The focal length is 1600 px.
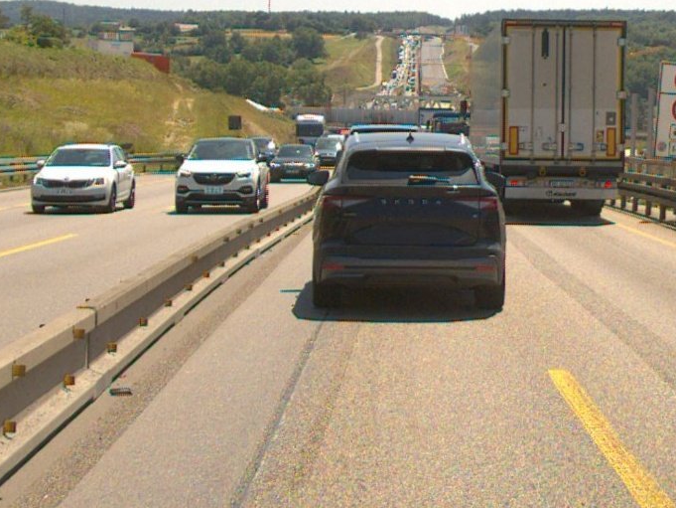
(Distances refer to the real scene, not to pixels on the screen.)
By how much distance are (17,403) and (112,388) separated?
2.18 m

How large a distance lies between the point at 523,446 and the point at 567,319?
607 centimetres

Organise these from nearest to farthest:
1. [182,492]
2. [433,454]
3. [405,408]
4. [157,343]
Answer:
[182,492] → [433,454] → [405,408] → [157,343]

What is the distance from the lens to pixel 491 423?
8.97 m

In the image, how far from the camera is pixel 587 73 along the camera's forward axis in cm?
3258

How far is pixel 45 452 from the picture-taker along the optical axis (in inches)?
322

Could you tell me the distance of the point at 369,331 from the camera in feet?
43.5

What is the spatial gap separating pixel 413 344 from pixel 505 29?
20872 mm

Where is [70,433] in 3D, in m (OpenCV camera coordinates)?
(-1.40, 0.89, 8.61)

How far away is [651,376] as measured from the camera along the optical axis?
10.8 m

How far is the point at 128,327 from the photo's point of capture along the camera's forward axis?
11411 millimetres

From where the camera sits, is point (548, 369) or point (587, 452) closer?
point (587, 452)

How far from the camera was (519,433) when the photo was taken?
858 cm

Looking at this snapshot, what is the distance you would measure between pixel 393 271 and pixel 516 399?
14.0ft

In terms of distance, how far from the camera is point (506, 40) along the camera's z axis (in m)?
32.5

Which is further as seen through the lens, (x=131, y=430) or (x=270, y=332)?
(x=270, y=332)

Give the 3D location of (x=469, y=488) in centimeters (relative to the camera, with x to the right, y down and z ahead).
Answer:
(59, 100, 727)

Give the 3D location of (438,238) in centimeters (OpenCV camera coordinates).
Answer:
(89, -13, 1412)

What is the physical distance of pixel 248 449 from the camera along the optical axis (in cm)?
820

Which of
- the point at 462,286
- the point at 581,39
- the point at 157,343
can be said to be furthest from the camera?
the point at 581,39

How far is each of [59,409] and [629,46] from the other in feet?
83.9

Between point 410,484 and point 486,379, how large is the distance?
326 centimetres

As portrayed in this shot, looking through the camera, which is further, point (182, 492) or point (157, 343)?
point (157, 343)
